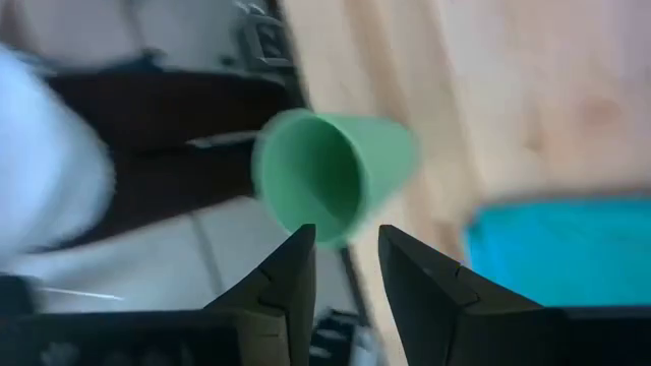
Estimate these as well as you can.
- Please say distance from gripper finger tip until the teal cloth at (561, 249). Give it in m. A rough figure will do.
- 0.19 meters
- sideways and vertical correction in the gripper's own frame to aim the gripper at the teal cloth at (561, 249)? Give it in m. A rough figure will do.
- right by 0.15 meters / down by 0.06 meters
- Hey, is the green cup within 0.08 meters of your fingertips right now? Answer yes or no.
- no
